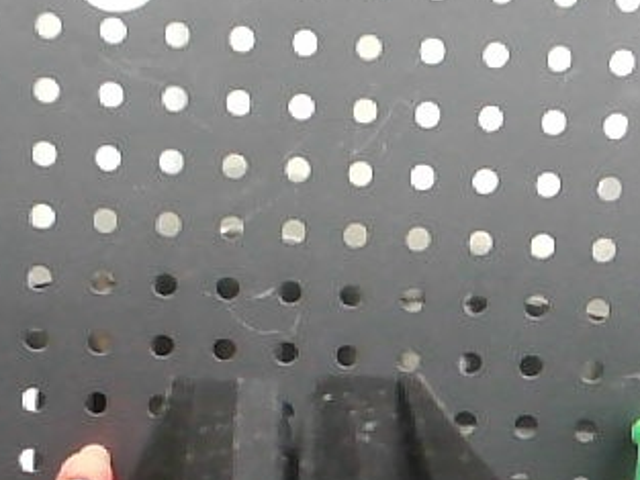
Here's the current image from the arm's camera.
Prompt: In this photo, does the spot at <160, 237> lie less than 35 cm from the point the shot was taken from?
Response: Yes.

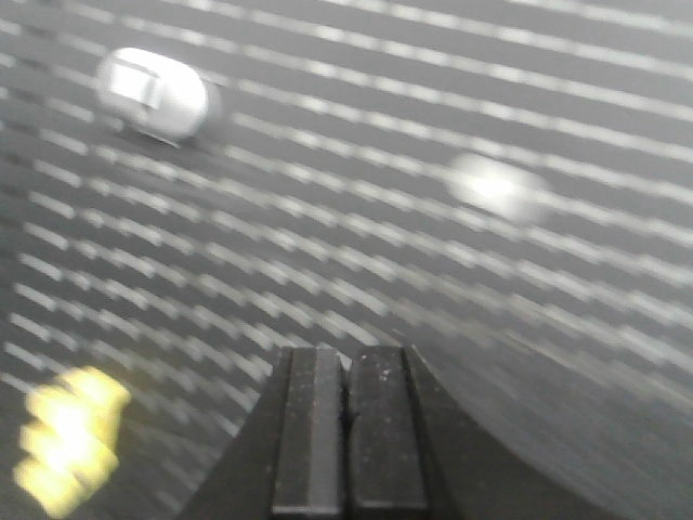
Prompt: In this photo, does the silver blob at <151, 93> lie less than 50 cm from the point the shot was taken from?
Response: Yes.

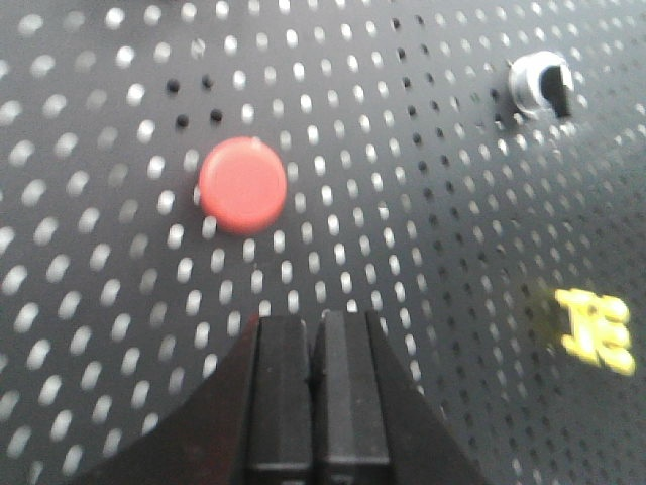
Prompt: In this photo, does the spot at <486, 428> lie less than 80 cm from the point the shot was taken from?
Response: Yes.

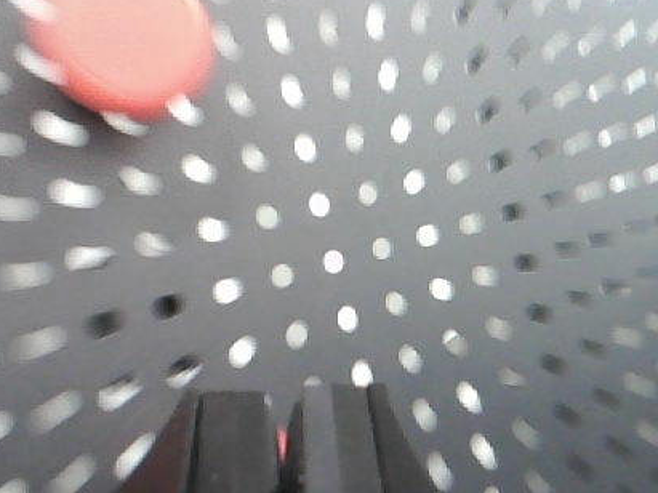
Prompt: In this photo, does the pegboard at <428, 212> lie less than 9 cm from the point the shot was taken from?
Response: No.

